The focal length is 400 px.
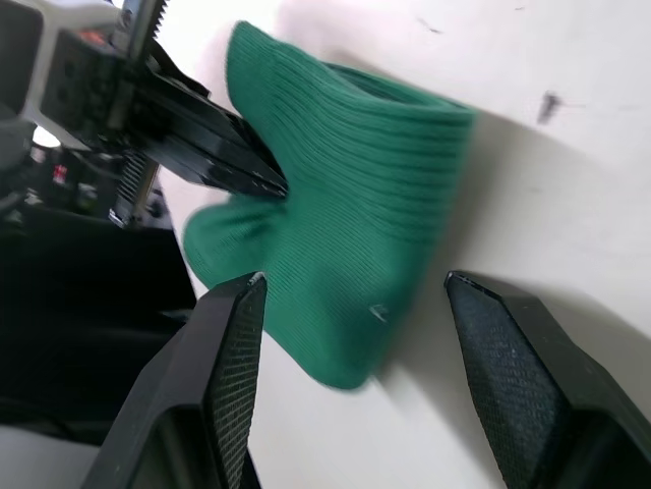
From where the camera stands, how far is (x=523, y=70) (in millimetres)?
89

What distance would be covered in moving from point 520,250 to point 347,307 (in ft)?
0.155

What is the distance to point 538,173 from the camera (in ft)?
0.283

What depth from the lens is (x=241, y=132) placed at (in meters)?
0.142

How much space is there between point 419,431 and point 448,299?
37mm

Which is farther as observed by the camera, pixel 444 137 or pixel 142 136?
pixel 142 136

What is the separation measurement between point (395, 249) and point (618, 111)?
0.172ft

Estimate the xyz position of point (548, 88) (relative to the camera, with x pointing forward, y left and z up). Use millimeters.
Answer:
(85, -48, 33)

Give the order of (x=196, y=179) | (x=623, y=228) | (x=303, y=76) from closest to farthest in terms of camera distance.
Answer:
(x=623, y=228), (x=303, y=76), (x=196, y=179)

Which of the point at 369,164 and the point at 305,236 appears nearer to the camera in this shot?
the point at 369,164

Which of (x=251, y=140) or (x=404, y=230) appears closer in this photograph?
(x=404, y=230)

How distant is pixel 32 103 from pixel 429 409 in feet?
0.609

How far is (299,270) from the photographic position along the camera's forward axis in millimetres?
133

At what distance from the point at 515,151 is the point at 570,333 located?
0.134ft

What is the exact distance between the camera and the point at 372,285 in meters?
0.104

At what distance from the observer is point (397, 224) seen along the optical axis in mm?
94

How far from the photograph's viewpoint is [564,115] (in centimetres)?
8.2

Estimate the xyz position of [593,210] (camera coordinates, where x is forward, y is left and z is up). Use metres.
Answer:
(0.079, -0.053, 0.006)

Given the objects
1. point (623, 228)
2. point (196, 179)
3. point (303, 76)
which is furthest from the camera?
point (196, 179)

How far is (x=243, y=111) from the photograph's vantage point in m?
0.142

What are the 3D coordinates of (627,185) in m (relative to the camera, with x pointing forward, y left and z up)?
(0.075, -0.057, 0.011)

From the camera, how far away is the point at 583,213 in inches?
3.14

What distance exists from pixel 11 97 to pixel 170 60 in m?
0.063
